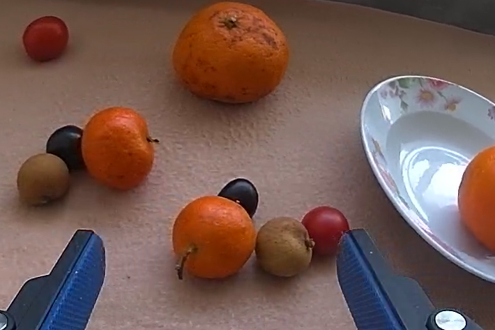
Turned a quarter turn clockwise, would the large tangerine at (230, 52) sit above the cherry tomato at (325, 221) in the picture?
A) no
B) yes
B
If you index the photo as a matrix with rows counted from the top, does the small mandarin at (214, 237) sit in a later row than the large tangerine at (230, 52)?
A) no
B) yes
B
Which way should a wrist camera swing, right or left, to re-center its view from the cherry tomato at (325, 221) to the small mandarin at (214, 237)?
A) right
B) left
B
